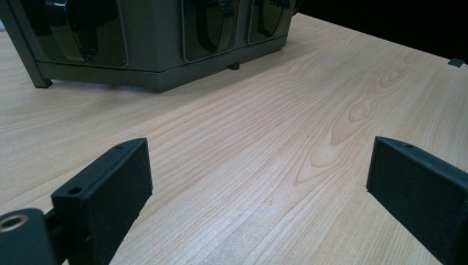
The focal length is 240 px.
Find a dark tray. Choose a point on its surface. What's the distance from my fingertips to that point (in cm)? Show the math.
Where the fingertips would meet: at (254, 148), depth ~ 11.4 cm
Dark tray: at (144, 56), depth ~ 24.6 cm
Forward = object depth - fingertip depth = 24.6 - 11.4 = 13.2 cm
Right of the fingertips ~ -10.2 cm
Down from the fingertips ~ -8.6 cm
Distance = sqrt(forward**2 + right**2 + down**2) = sqrt(13.2**2 + (-10.2)**2 + (-8.6)**2) = 18.8 cm
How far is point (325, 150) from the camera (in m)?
0.235
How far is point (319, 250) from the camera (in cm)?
15.7
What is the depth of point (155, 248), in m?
0.147
